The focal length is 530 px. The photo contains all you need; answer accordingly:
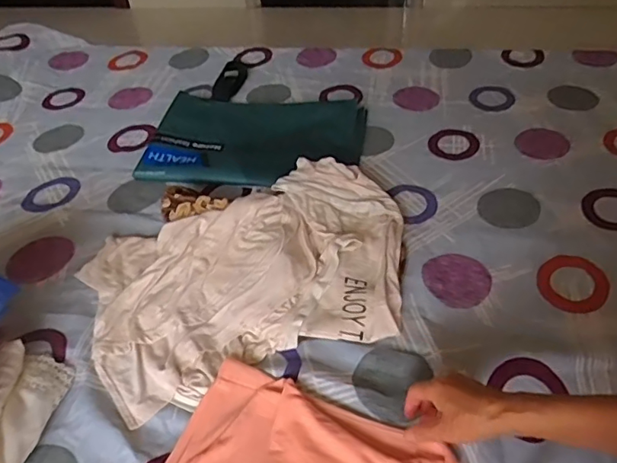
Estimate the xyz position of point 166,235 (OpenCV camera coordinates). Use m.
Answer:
(-0.204, 0.006, 0.761)

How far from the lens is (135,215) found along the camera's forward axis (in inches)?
32.82

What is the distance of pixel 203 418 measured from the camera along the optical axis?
579 millimetres

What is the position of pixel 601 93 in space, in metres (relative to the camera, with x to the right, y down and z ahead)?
(0.553, -0.261, 1.001)

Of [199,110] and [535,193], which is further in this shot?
[199,110]

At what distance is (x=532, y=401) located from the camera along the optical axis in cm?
45.3

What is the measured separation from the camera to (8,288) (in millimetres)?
566

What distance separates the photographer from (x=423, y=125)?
96.8 cm

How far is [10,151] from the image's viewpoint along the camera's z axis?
3.244 feet

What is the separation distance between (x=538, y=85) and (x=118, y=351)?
90.8 centimetres

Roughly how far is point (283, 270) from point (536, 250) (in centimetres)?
35.1

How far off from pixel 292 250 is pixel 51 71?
818mm

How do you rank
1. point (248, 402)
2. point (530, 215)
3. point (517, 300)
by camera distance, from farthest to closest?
point (530, 215), point (517, 300), point (248, 402)

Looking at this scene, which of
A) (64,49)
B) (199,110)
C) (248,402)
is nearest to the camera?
(248,402)

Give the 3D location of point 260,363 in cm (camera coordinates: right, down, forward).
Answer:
(-5.7, 15.7, 62.9)

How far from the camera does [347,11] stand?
7.427ft

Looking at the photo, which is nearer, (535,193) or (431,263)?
(431,263)

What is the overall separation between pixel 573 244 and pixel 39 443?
71.4 cm

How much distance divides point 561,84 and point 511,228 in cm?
44.3

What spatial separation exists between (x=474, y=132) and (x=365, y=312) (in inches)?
18.18

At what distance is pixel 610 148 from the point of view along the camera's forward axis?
89.3 cm

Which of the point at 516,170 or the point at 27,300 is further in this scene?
the point at 516,170

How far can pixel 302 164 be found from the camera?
84.7 centimetres
